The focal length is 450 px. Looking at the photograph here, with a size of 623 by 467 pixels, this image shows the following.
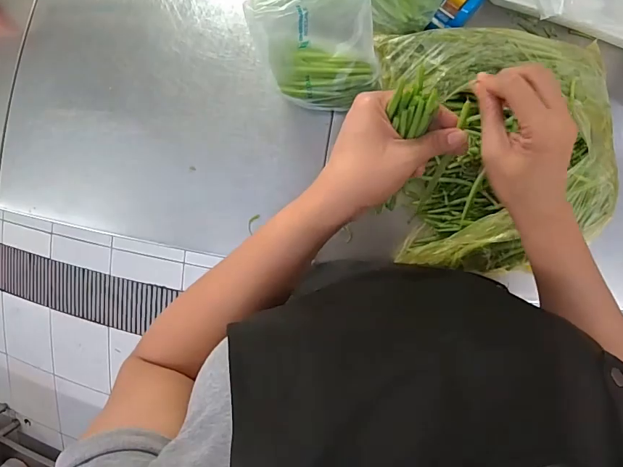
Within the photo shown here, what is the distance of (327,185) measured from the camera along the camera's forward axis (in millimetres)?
339

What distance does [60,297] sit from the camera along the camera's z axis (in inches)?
65.52

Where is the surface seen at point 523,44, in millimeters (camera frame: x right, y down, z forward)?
(239, -218, 438)

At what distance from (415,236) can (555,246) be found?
239 millimetres

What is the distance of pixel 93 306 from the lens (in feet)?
5.367

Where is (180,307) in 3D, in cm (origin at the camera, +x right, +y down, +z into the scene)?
(-11.1, 6.2, 36.1)

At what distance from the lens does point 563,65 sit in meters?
0.437

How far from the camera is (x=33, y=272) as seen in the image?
5.490 ft

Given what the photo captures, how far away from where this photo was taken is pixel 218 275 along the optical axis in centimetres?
35.4

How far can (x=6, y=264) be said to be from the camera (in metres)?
1.675

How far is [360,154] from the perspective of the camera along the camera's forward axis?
1.101 ft

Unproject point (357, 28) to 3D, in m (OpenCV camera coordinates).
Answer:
(0.044, -0.214, 0.430)

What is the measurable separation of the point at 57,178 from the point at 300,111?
1.304 feet

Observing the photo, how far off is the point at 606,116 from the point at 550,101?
0.807ft

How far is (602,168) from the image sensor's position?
16.95 inches
